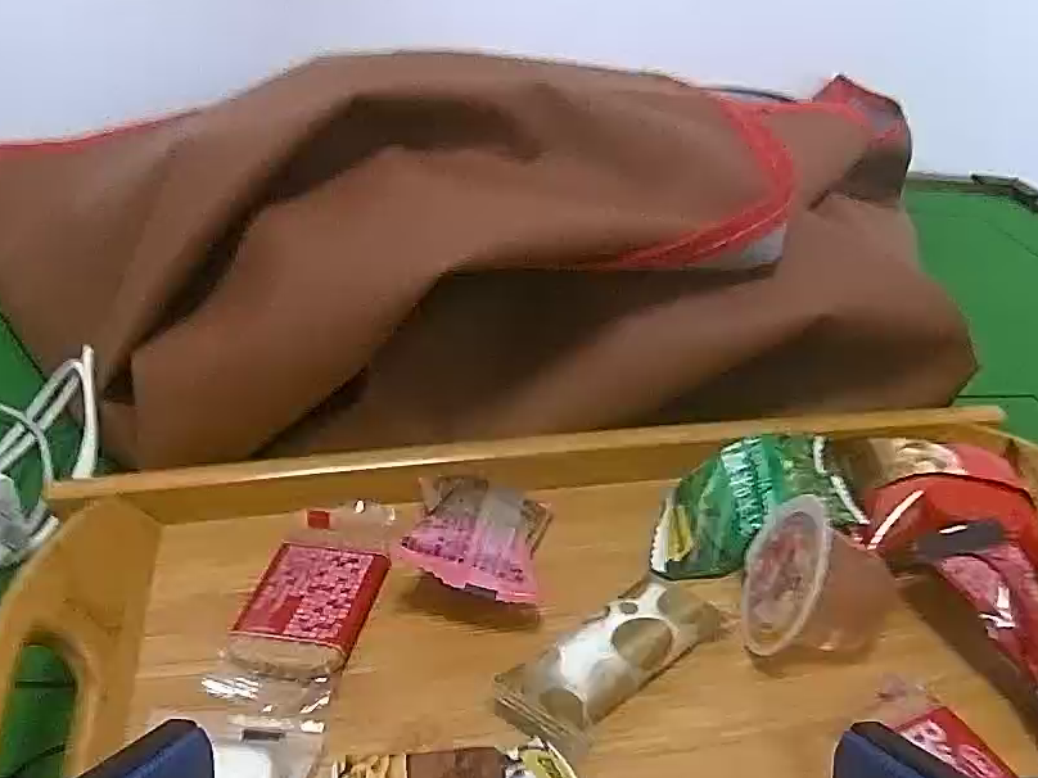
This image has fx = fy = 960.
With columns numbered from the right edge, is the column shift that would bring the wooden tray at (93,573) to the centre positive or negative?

negative

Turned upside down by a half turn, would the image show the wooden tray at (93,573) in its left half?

no

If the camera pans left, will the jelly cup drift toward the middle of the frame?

no

